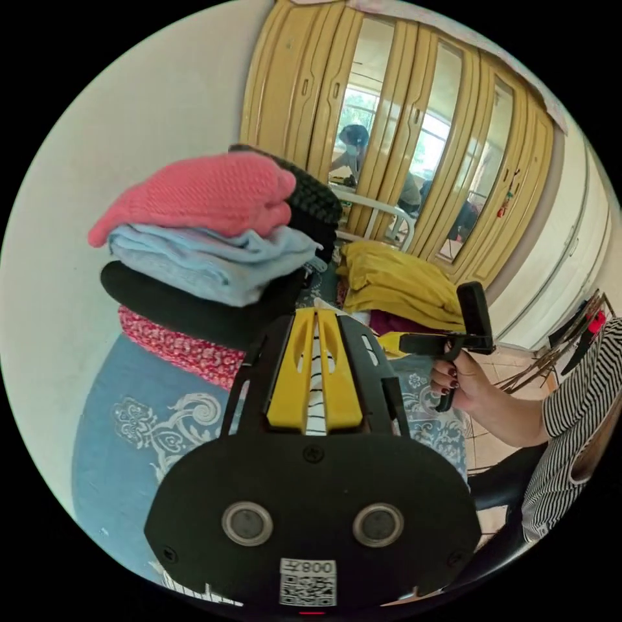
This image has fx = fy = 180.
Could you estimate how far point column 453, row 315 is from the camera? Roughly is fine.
~416 mm
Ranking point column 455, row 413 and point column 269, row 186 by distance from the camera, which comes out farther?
point column 455, row 413
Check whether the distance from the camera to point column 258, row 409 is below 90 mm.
yes
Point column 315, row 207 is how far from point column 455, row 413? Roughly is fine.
~721 mm
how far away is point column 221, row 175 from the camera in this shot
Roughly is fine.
~162 mm
